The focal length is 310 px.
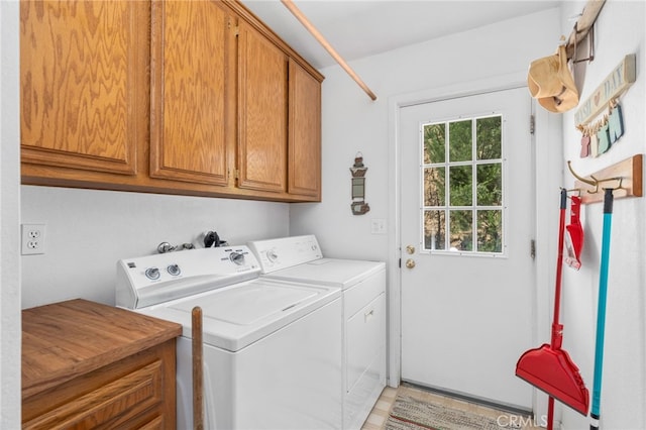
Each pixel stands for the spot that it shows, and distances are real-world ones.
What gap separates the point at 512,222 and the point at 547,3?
51.6 inches

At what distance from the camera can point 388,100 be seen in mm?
2363

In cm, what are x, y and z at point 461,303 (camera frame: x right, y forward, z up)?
(96, 216, -61)

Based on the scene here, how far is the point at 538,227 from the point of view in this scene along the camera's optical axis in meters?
1.92

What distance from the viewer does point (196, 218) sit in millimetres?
1919

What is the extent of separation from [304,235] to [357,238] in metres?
0.45

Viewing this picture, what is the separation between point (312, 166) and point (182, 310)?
151 cm

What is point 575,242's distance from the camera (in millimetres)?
1403

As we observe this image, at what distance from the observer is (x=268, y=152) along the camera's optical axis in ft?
6.55

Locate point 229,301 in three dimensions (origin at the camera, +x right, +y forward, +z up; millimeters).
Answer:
(-424, 1423, -392)

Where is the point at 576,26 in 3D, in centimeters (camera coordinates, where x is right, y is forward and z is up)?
(112, 139, 83)

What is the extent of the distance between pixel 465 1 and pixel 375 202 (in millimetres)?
1360

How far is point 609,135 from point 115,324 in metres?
1.89

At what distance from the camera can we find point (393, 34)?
2166 mm

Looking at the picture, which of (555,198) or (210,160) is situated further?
(555,198)

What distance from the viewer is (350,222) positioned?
8.22 ft

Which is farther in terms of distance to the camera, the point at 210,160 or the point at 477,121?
the point at 477,121

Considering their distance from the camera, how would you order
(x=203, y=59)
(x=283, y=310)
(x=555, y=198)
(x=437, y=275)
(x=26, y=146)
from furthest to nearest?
(x=437, y=275) > (x=555, y=198) > (x=203, y=59) > (x=283, y=310) > (x=26, y=146)

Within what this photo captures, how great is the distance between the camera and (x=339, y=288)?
5.36 feet

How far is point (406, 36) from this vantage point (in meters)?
2.19

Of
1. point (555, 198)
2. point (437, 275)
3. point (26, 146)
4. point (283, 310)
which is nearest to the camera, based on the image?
point (26, 146)

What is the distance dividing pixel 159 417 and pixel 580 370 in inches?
70.9

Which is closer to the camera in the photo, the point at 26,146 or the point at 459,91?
the point at 26,146
